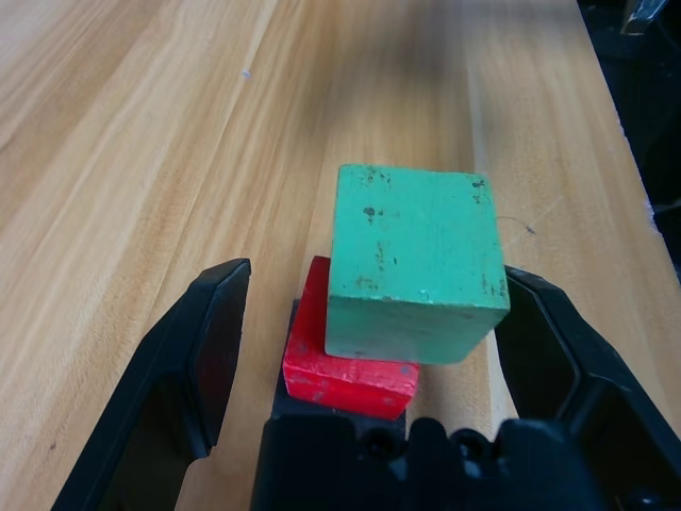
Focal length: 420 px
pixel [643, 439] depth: 6.6 cm
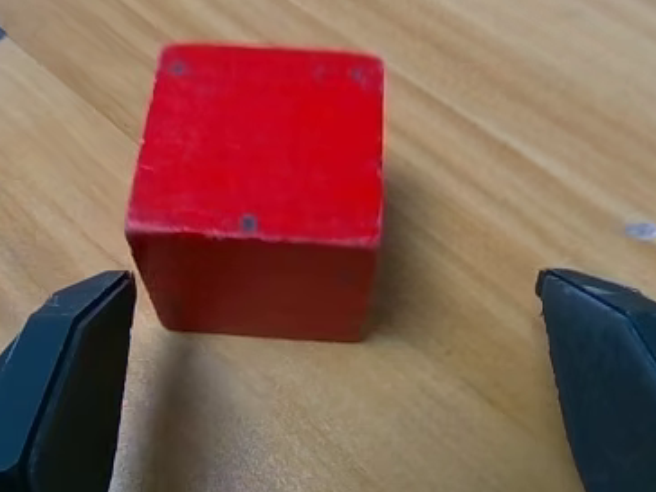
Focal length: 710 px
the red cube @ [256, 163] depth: 11.2 cm
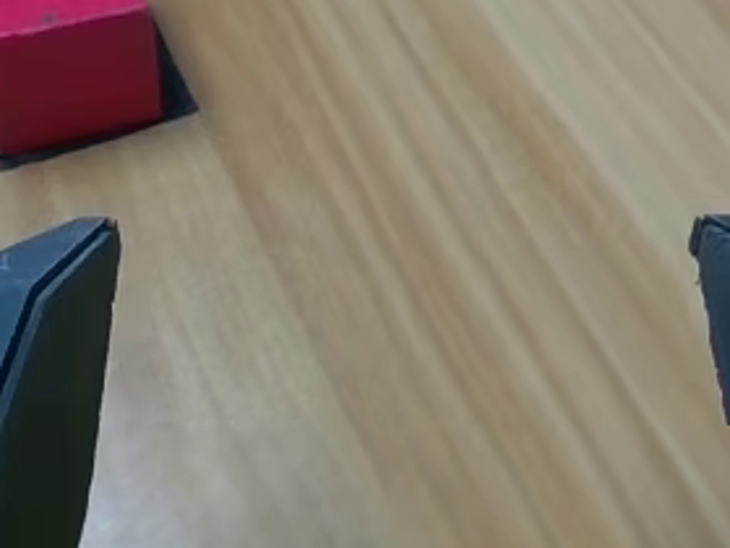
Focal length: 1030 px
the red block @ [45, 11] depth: 20.4 cm
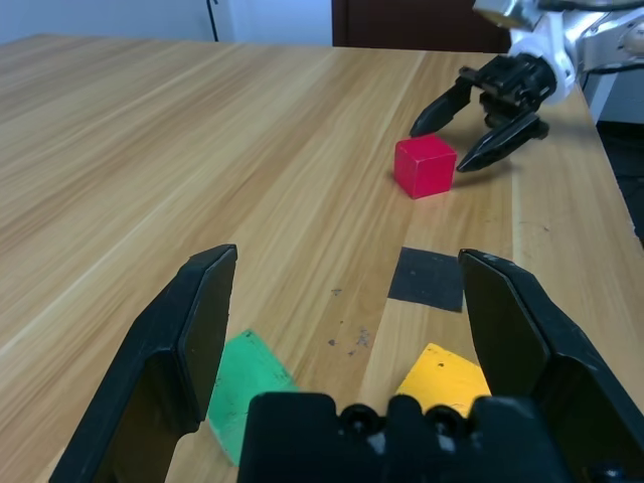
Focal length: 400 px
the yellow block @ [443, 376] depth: 18.3 cm
